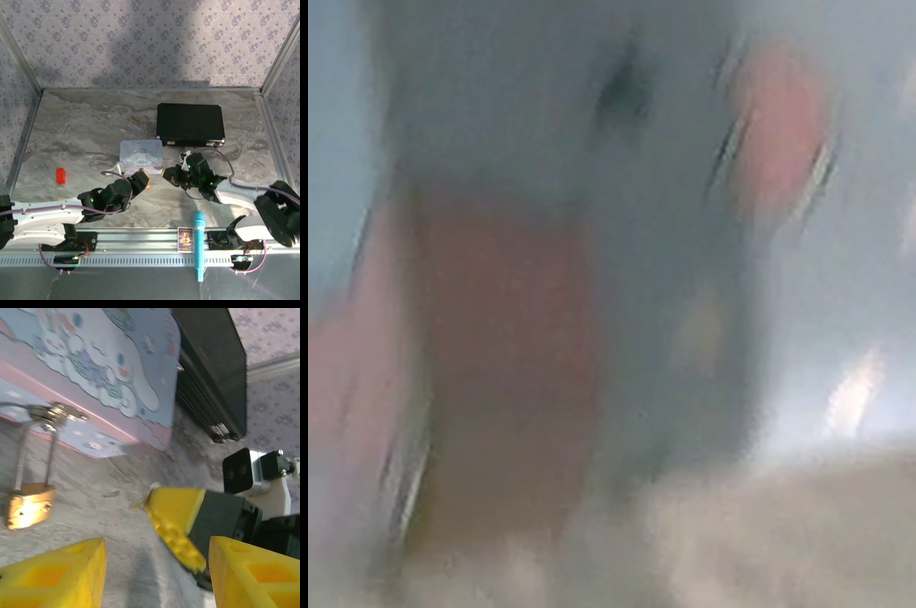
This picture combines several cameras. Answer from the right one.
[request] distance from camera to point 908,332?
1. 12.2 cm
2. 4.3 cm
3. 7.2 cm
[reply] 1.
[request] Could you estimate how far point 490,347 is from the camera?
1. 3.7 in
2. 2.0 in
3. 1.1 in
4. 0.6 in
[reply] 1.
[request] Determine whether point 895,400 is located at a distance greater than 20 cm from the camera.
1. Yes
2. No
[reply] 2.
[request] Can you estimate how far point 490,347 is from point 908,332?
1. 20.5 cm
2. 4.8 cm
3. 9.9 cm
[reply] 2.
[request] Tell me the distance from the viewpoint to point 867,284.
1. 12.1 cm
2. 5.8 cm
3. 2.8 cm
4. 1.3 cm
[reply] 1.
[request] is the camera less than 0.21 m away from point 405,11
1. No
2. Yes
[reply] 2.
